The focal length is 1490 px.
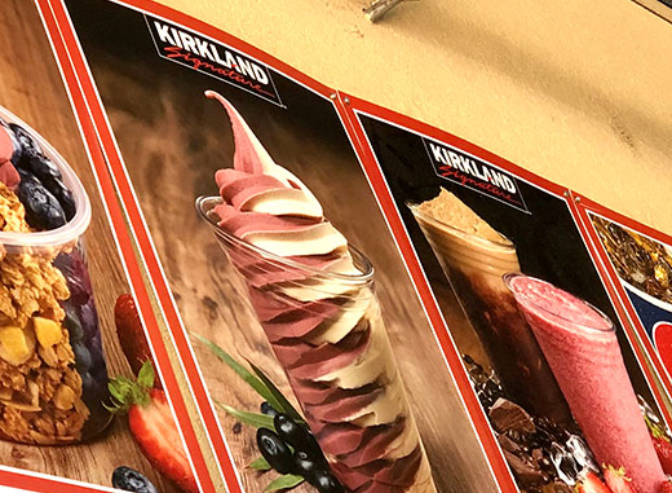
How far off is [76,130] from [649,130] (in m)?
2.15

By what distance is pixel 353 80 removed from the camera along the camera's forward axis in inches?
128

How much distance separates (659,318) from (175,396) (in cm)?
167

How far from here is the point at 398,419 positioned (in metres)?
2.60

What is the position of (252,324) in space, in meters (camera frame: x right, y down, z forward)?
(-0.14, 0.13, 2.49)

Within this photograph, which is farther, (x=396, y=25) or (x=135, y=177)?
(x=396, y=25)

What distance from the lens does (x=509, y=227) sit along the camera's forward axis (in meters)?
3.32

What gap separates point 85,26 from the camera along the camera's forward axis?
2678 millimetres

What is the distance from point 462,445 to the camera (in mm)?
2694

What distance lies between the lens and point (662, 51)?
4495 mm

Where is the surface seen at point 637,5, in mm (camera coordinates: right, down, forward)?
(919, -732, 4521)

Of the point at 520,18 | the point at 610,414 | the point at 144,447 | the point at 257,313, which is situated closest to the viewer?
the point at 144,447

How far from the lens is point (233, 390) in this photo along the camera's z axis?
2.36 metres

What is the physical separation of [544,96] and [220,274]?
1580 mm

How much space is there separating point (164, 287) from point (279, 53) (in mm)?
870

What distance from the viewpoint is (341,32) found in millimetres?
3332

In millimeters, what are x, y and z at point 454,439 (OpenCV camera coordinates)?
(215, 351, 2692)

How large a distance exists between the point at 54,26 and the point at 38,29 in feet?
0.16

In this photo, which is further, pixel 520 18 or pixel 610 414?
pixel 520 18

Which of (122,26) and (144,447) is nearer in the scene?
(144,447)

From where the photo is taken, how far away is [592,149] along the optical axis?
12.7ft

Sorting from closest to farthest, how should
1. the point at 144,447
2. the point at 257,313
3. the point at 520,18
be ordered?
the point at 144,447
the point at 257,313
the point at 520,18

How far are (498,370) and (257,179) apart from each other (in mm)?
625
